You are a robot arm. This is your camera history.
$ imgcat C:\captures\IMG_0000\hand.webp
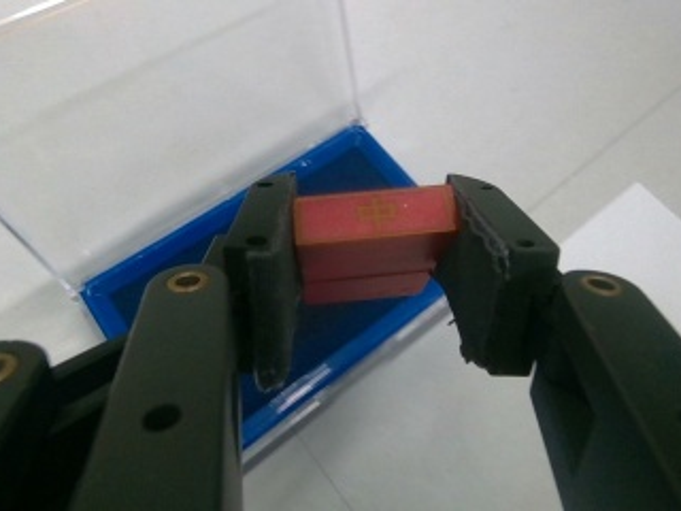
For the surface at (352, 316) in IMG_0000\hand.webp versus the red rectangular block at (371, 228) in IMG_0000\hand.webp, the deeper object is the surface at (352, 316) in IMG_0000\hand.webp.
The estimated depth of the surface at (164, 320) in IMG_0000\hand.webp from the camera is 6.8 cm.
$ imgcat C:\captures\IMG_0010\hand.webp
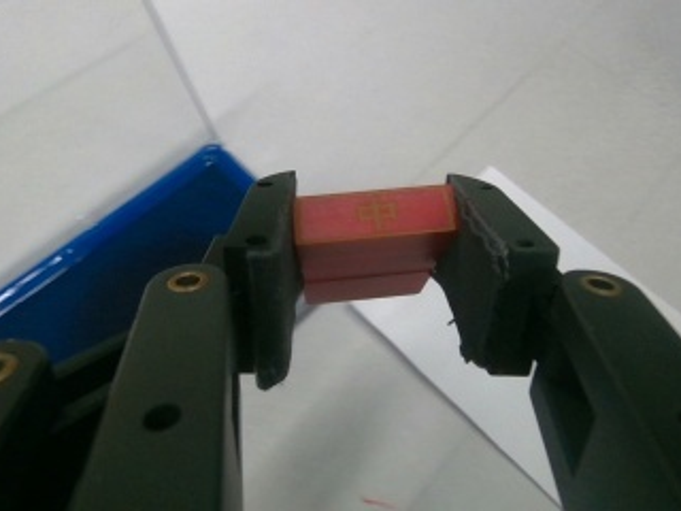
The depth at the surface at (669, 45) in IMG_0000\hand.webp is 26.2 cm.
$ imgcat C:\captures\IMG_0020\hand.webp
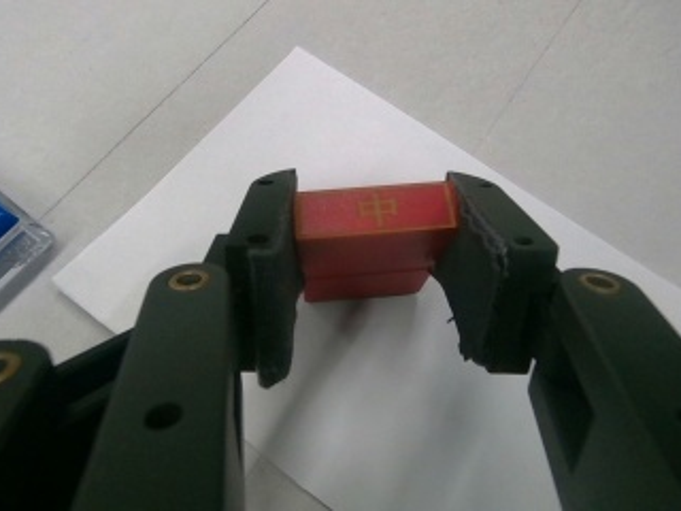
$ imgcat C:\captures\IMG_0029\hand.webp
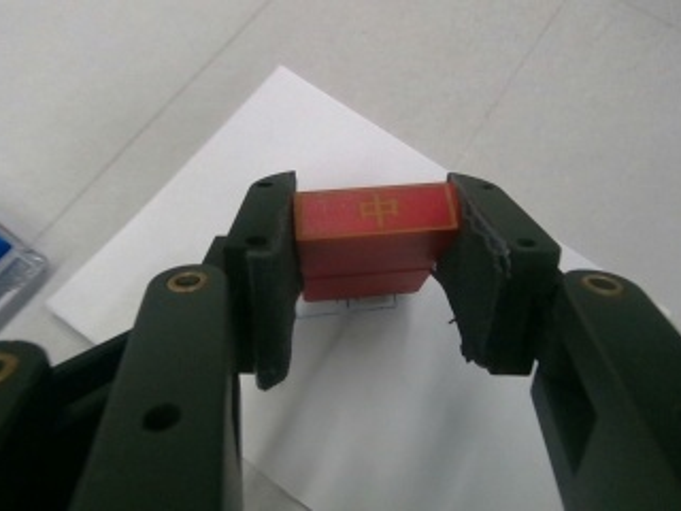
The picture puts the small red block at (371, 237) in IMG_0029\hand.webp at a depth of 9.9 cm.
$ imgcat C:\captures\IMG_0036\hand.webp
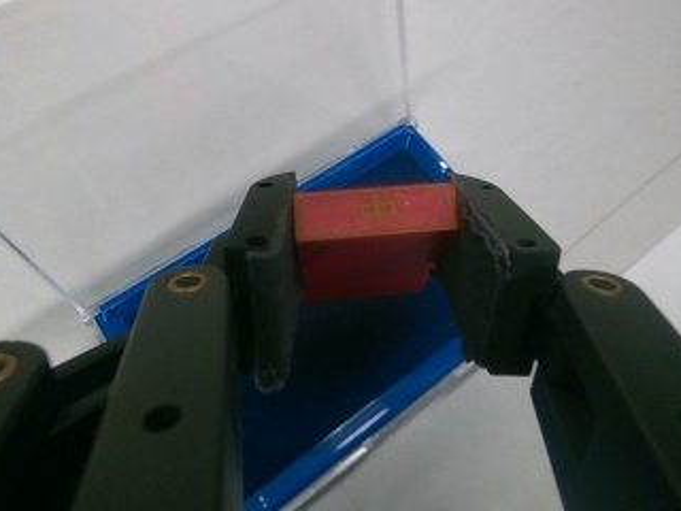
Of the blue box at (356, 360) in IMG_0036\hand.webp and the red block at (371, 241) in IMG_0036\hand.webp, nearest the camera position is the red block.
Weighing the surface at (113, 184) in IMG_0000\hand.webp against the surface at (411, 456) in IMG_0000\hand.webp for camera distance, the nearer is the surface at (411, 456) in IMG_0000\hand.webp.
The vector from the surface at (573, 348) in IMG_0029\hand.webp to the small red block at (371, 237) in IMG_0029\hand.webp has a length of 4.5 cm.
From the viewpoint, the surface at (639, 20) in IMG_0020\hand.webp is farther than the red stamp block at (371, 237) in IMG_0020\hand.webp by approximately 7.2 cm.
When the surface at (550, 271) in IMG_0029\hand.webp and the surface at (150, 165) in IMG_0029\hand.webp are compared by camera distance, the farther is the surface at (150, 165) in IMG_0029\hand.webp.
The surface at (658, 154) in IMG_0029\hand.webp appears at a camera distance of 16.1 cm.
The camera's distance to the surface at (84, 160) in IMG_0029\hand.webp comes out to 14.6 cm.
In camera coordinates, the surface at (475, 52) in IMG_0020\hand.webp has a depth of 16.1 cm.
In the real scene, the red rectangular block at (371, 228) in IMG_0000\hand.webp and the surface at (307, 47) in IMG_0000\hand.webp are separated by 17.7 cm, point to point.
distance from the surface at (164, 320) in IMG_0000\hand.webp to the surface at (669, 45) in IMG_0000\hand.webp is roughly 31.6 cm
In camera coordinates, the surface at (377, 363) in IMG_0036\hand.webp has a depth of 14.6 cm.
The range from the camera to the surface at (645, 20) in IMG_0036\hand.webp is 23.1 cm.
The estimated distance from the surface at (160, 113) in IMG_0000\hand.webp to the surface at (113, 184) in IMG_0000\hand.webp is 4.2 cm.
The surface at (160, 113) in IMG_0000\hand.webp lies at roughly 22.0 cm from the camera.
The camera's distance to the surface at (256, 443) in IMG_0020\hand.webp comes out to 11.5 cm.
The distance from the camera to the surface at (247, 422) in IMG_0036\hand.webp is 13.8 cm.
